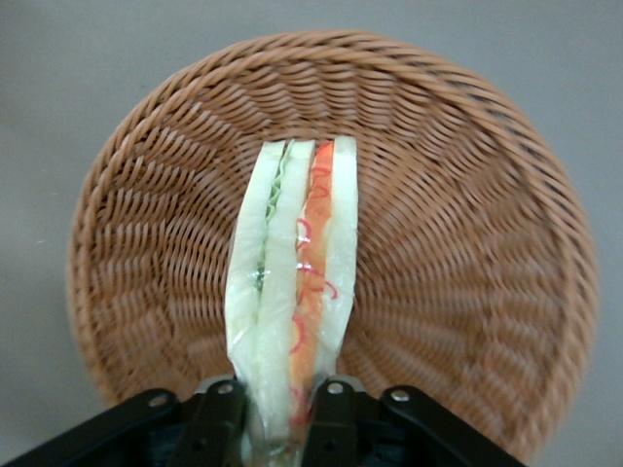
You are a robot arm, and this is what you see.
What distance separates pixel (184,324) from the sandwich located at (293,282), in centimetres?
15.4 centimeters
